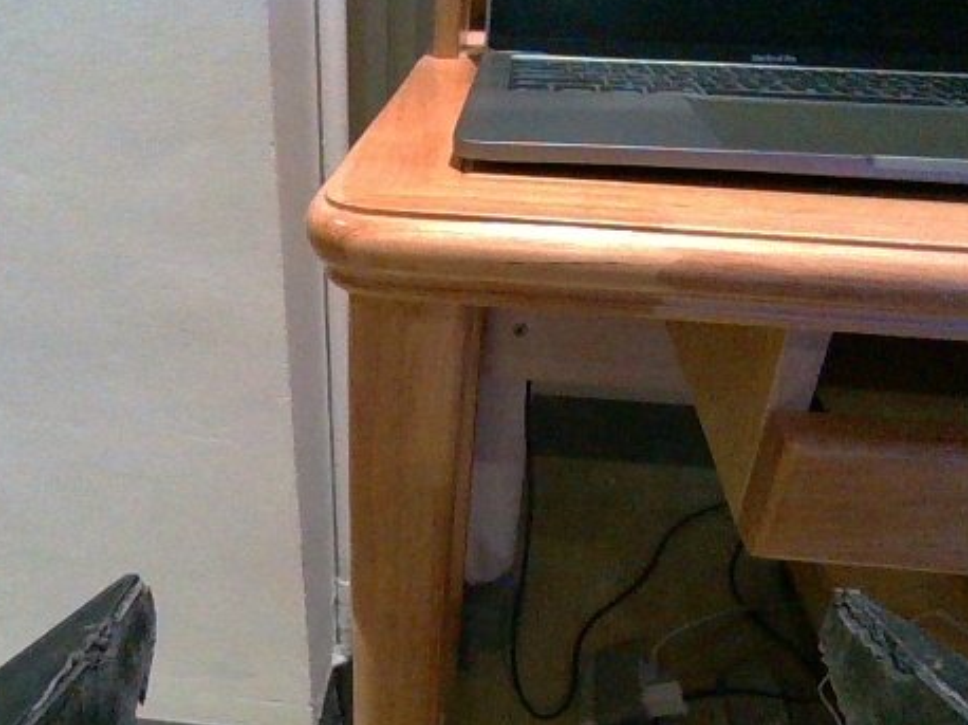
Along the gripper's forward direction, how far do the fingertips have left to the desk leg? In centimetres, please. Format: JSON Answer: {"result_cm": 18.4}
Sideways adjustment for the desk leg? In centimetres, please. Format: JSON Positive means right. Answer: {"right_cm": -0.7}
